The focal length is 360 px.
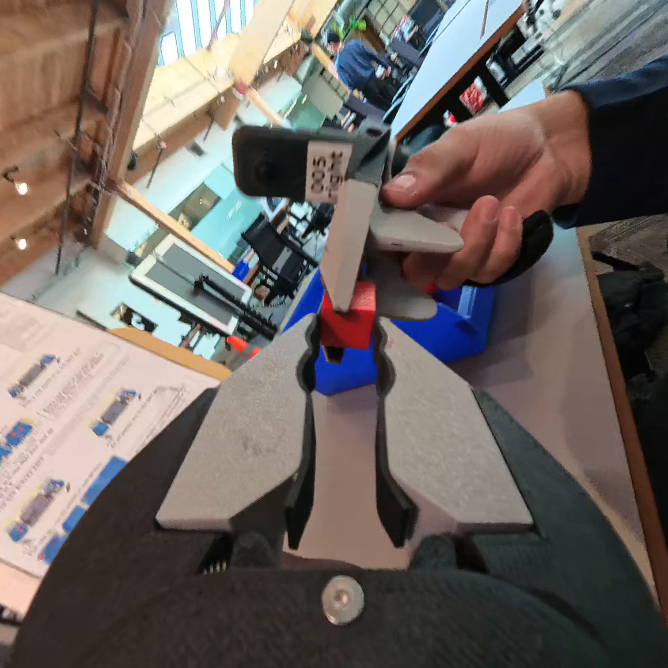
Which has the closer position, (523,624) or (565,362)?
(523,624)

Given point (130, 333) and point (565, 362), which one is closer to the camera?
point (565, 362)

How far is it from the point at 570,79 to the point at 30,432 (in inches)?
126.41

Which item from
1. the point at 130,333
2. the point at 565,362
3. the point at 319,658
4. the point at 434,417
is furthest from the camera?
the point at 130,333

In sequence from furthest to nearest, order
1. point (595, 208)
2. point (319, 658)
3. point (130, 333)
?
point (130, 333)
point (595, 208)
point (319, 658)

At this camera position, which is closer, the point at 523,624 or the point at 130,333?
the point at 523,624

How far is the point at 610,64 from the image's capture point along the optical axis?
2.05m

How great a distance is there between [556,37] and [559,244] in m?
3.92

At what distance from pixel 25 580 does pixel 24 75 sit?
519.4cm

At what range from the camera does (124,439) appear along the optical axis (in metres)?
0.47

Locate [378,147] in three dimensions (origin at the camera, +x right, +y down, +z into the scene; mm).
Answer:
(22, -88, 175)

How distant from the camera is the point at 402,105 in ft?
7.25

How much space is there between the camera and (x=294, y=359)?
10.6cm

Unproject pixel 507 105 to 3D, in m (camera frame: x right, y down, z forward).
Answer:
(0.328, -0.422, 0.677)

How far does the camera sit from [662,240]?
1.12 m

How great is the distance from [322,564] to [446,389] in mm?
302

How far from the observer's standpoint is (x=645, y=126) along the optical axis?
201 millimetres

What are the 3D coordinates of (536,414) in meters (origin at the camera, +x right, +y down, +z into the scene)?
(0.147, 0.059, 0.247)

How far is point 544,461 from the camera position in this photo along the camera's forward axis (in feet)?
0.24

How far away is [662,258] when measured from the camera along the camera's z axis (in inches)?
42.49

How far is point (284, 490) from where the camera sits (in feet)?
0.22

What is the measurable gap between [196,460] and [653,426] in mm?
401

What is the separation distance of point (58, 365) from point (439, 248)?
0.58 metres
